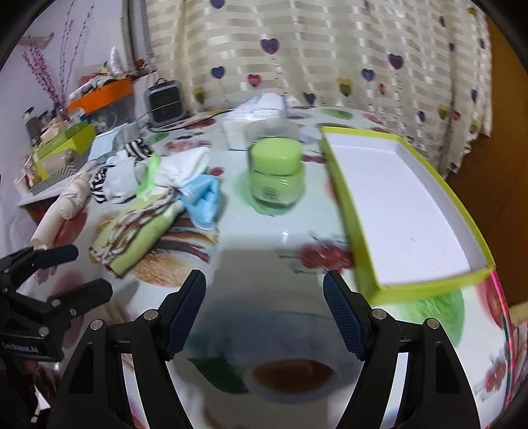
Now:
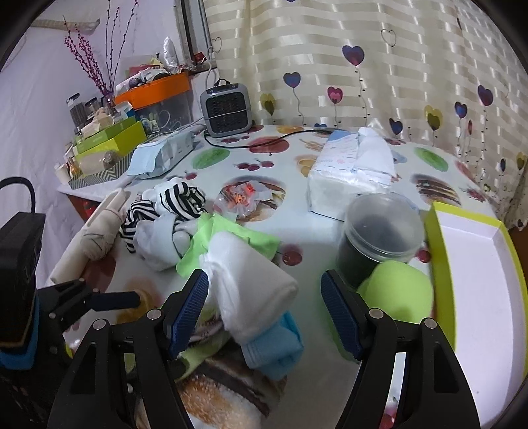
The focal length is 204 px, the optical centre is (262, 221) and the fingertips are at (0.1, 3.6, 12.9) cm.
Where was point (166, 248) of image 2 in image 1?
[129, 178]
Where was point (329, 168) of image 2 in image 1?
[235, 114]
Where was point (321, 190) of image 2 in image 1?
[232, 129]
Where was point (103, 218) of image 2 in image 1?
[77, 184]
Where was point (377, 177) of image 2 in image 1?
[268, 112]
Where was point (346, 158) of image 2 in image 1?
[248, 106]
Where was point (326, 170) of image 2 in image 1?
[233, 115]
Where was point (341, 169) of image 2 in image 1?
[243, 112]
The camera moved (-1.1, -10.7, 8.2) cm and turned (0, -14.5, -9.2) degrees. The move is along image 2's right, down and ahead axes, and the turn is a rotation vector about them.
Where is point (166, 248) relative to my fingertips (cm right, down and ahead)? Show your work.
In image 1: (129, 178)
Lens distortion: too large to triangulate
Depth ≈ 18.0 cm
Right of the camera ≈ -9.2 cm
Down from the camera ≈ 2.7 cm
Offset = (right, down, depth) − fingertips = (-9.2, 2.7, 18.0) − (0.1, 3.6, 12.9) = (-9.3, -0.9, 5.1) cm
Between the fingers? no
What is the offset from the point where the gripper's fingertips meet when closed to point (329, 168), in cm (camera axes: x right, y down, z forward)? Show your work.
In image 1: (235, 114)
Lens distortion: too large to triangulate
Depth ≈ 19.0 cm
Right of the camera ≈ 6.6 cm
Down from the camera ≈ -5.2 cm
Offset = (right, down, depth) − fingertips = (6.6, -5.2, 19.0) − (0.1, 3.6, 12.9) = (6.5, -8.8, 6.1) cm
Between the fingers? no
